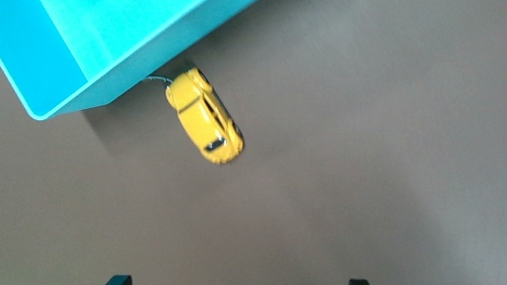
Measured across, the yellow beetle car at (205, 118) comes to 4.9 centimeters.
The estimate for the length of the yellow beetle car at (205, 118) is 10.9 centimeters.
The camera sees the turquoise bin at (78, 11) at a depth of 43.5 centimeters.
